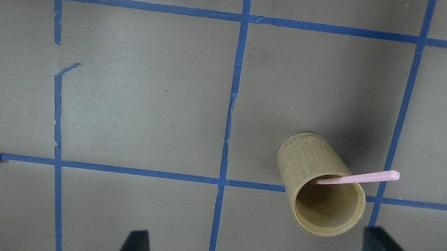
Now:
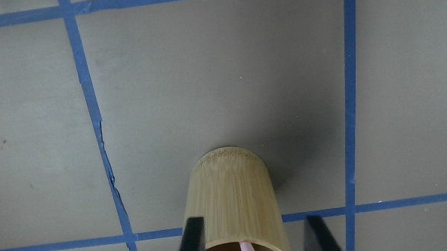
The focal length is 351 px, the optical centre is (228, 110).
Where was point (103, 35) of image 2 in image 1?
[261, 39]
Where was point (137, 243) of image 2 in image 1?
[225, 187]
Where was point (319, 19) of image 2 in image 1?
[395, 65]
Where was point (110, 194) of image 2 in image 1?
[222, 146]
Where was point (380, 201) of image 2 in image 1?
[400, 199]
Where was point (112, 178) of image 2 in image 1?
[228, 134]
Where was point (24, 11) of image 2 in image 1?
[218, 11]
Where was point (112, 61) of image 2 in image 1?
[260, 57]
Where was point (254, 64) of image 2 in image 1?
[347, 82]
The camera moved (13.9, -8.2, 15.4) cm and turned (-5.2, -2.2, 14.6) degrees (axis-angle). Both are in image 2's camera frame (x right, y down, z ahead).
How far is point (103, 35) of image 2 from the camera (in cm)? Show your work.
Same point in image 1: (261, 39)
Lens distortion: small
With the camera's turn undone = (261, 39) rotated by (5.2, 2.2, -14.6) degrees = (252, -3)
Parallax in x = 252 − 103 = 149 px
Pixels from centre = 252 − 228 = 24 px
Depth = (focal length × move right − pixels from centre × move ahead) ÷ parallax = (351 × 13.9 − 24 × 15.4) ÷ 149 = (4878.9 − 369.6) ÷ 149 = 4509.3 ÷ 149 = 30.3 cm
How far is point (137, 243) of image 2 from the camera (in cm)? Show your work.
Same point in image 1: (225, 187)
Lens distortion: small
With the camera's turn undone = (225, 187) rotated by (5.2, 2.2, -14.6) degrees = (254, 151)
Parallax in x = 254 − 137 = 117 px
Pixels from centre = 254 − 228 = 26 px
Depth = (focal length × move right − pixels from centre × move ahead) ÷ parallax = (351 × 13.9 − 26 × 15.4) ÷ 117 = (4878.9 − 400.4) ÷ 117 = 4478.5 ÷ 117 = 38.3 cm
